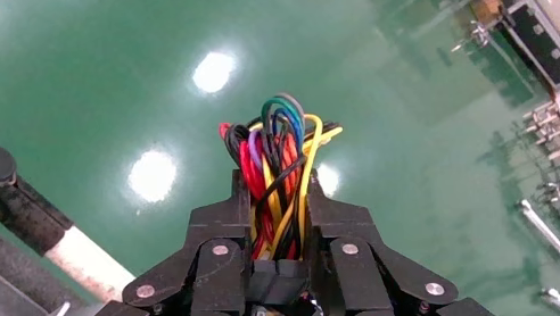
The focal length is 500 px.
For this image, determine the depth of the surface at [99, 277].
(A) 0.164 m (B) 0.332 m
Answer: B
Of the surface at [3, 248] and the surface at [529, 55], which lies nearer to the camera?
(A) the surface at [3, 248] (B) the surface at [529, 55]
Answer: A
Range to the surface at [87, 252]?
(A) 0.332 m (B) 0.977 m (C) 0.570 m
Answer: A
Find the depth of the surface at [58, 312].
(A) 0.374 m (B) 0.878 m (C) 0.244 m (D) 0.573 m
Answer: A
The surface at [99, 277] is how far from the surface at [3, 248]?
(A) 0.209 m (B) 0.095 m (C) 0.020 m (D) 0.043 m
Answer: B
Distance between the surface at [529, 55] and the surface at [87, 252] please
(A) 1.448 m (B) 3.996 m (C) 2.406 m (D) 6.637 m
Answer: D
